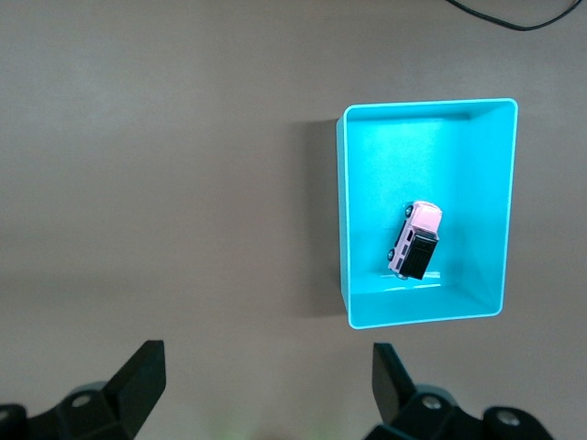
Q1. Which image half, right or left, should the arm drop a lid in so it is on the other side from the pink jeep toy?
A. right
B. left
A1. B

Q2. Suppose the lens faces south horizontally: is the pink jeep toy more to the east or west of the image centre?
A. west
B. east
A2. A

